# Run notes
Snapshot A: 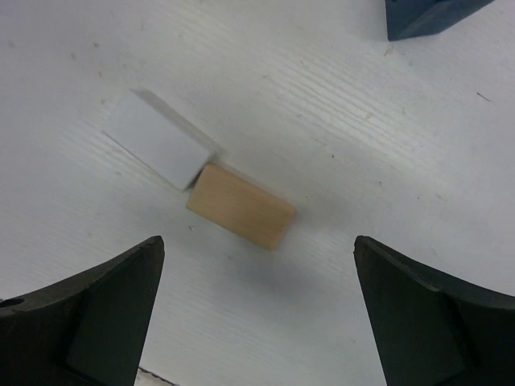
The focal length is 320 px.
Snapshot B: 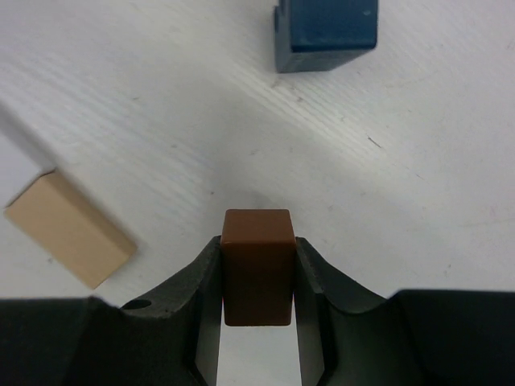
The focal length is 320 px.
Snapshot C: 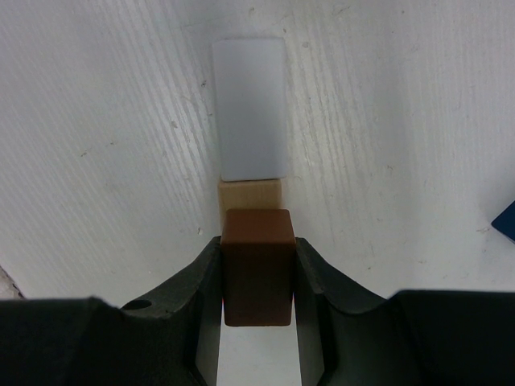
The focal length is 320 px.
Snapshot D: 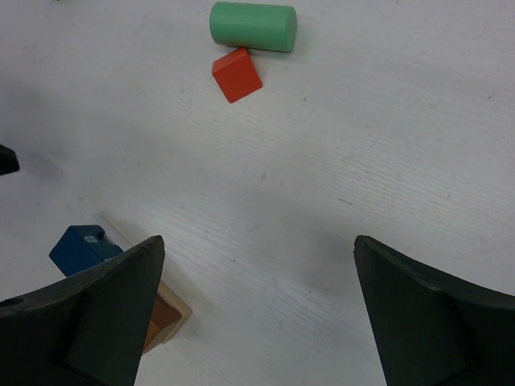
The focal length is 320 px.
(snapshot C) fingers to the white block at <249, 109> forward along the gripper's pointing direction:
1.6 in
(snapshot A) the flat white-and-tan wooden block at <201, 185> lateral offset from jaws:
left 1.3 in
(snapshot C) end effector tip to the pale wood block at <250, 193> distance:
0.8 in
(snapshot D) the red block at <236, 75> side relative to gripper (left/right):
left
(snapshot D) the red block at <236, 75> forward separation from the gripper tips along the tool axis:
5.3 in
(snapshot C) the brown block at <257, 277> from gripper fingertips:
1.0 in
